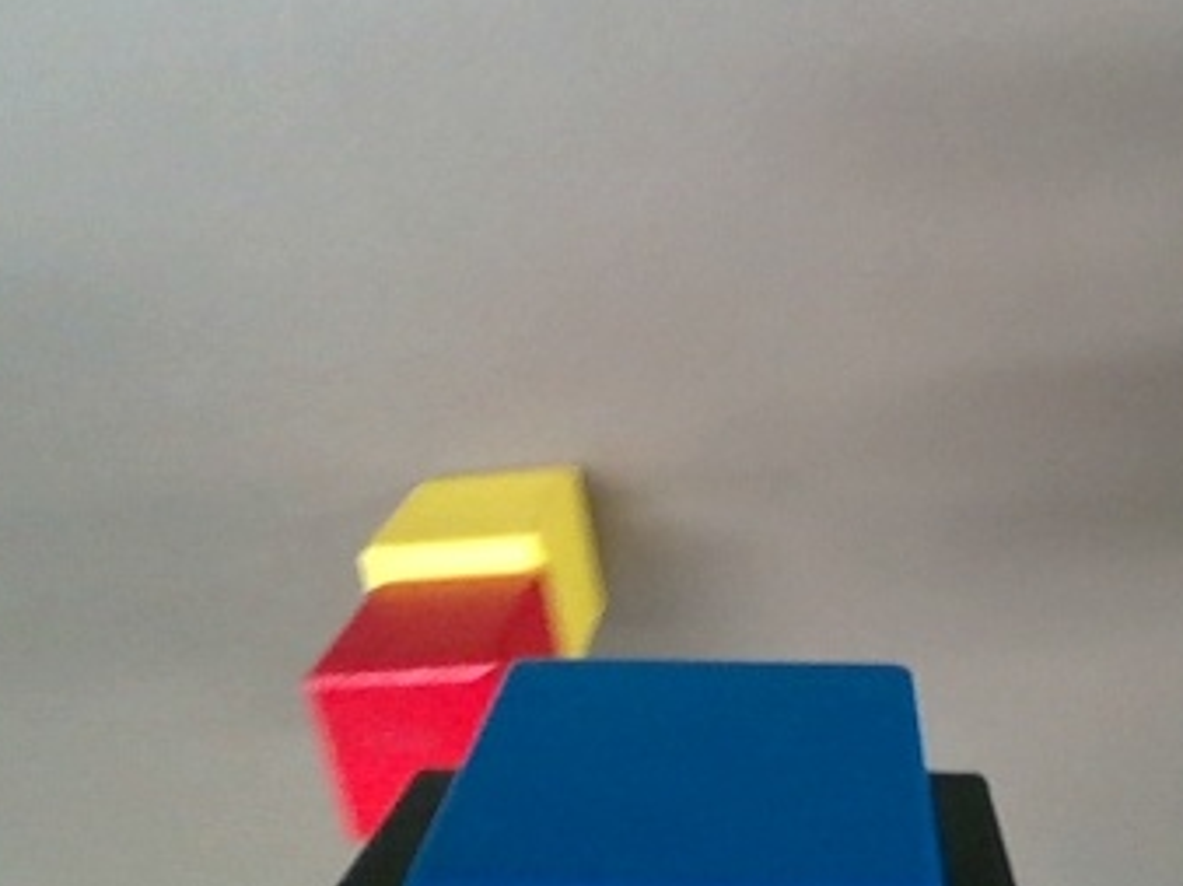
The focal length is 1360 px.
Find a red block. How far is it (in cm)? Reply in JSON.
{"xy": [404, 684], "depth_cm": 31.9}
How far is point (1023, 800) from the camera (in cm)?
43.6
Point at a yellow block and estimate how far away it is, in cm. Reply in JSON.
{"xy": [481, 523], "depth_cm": 37.3}
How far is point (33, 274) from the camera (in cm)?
40.3
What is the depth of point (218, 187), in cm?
38.8
